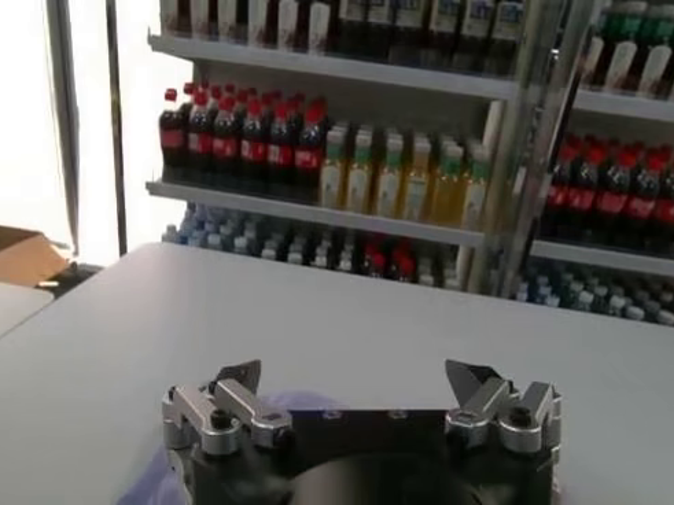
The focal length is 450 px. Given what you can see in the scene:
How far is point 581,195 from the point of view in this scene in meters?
1.112

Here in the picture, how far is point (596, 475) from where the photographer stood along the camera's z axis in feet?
1.228

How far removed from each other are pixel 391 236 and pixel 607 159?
0.590 m

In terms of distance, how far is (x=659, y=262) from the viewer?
1.112 m

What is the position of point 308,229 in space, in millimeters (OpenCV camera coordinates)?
(-92, -72, 1440)

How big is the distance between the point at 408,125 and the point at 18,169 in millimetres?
1686

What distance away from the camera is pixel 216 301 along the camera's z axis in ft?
1.794

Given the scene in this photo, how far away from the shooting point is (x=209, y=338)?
47.9 centimetres

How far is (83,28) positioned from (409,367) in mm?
1853

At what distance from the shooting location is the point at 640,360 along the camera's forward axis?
0.545 meters

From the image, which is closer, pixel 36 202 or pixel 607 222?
pixel 607 222

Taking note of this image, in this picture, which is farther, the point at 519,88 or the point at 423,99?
the point at 423,99

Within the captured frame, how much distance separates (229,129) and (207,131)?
5.9cm

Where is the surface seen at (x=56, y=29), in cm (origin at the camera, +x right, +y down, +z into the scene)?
(-105.2, -83.7, 167.2)

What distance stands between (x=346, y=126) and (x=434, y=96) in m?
0.337

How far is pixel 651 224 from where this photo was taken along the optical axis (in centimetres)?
111.9

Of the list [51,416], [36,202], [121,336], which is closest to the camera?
[51,416]

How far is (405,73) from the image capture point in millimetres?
1041

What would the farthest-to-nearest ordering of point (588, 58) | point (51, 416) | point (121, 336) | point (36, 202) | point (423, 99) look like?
point (36, 202), point (423, 99), point (588, 58), point (121, 336), point (51, 416)

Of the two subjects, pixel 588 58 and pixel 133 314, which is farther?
pixel 588 58

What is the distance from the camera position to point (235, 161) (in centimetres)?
116.8

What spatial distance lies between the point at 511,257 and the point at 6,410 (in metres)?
0.975

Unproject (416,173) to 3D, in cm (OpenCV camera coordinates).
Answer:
(19.9, -19.7, 113.3)
